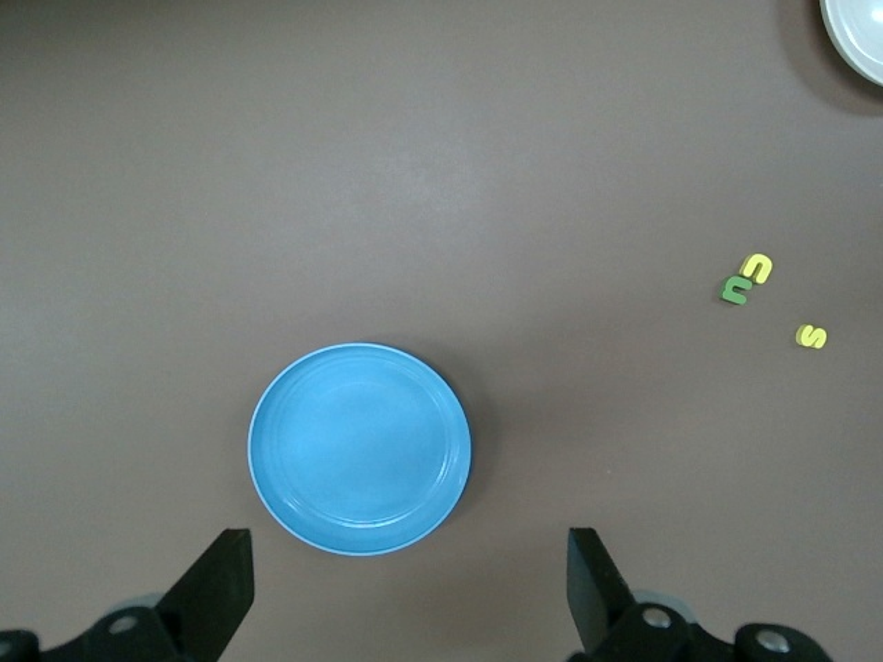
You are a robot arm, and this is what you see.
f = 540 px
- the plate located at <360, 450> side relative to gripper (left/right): Left.
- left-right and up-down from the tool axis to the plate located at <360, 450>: 6.9 centimeters left, 7.1 centimeters down.
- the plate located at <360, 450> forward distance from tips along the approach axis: 32.3 centimeters.
